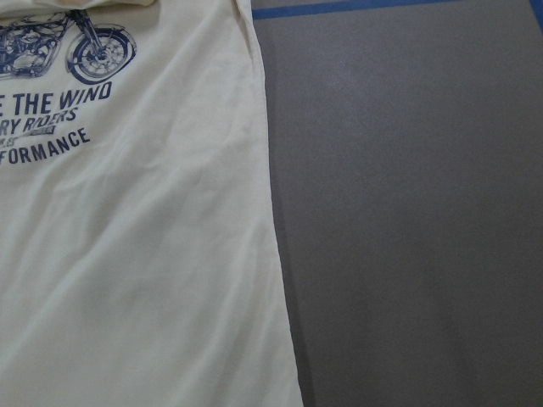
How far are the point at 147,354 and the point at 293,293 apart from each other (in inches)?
3.33

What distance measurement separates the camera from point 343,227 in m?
0.232

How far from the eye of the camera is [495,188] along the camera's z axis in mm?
237

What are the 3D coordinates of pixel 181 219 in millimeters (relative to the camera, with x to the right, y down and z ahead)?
(-55, 10, 235)

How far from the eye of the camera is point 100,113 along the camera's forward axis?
262 millimetres

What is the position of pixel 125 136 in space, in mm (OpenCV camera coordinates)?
(-96, -43, 254)

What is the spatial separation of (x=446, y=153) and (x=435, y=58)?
7.5 centimetres

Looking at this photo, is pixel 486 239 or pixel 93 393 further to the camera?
pixel 486 239

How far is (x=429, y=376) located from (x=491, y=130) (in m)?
0.157

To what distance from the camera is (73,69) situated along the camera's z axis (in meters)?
0.282

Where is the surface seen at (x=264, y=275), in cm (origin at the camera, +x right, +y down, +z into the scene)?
(-0.5, 4.2, 22.1)

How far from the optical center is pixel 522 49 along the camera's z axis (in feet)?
0.899

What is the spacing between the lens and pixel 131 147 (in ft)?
0.825

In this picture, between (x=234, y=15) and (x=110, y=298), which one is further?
(x=234, y=15)

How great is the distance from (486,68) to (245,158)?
0.178 m

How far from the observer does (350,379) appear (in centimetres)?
20.2

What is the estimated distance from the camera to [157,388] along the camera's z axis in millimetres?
202

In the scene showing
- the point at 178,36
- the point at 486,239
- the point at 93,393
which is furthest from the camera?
the point at 178,36

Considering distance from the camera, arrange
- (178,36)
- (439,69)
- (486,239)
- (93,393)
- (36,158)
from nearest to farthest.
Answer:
(93,393)
(486,239)
(36,158)
(439,69)
(178,36)

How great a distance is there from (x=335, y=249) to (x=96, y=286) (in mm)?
137

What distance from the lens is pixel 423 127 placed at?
0.255 metres

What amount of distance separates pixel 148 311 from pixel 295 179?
4.53 inches

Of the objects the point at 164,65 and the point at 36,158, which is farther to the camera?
the point at 164,65
